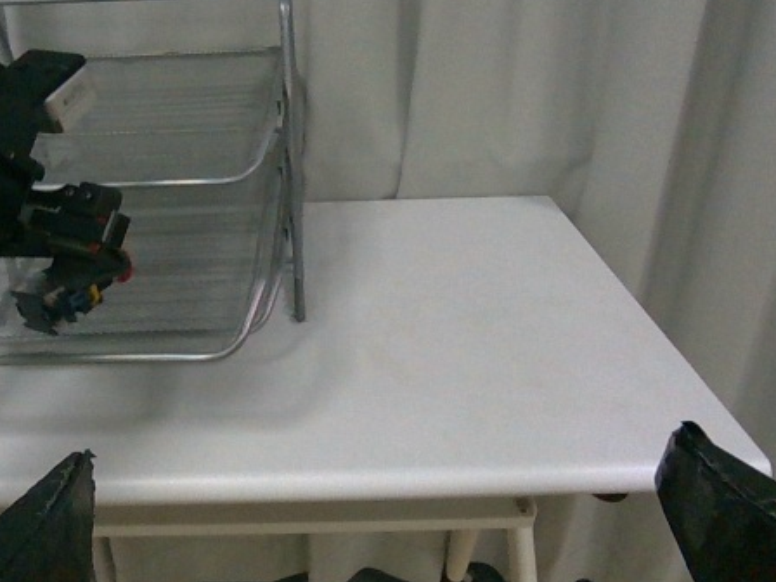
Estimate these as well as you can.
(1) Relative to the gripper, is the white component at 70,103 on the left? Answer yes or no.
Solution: Yes
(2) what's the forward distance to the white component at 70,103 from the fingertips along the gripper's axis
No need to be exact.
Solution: 11 in
